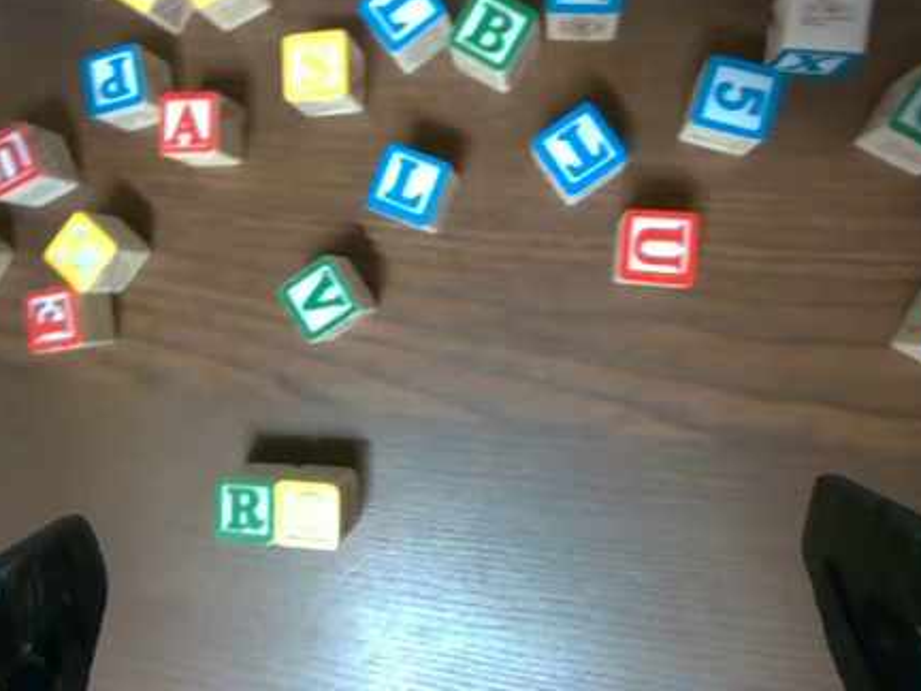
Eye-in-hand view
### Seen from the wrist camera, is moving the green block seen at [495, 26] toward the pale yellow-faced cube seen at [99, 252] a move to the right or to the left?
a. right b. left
b

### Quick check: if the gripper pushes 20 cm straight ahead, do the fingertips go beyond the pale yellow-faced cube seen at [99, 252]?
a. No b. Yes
a

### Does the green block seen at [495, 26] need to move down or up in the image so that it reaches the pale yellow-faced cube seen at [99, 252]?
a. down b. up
a

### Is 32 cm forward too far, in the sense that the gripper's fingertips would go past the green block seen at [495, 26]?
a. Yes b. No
a

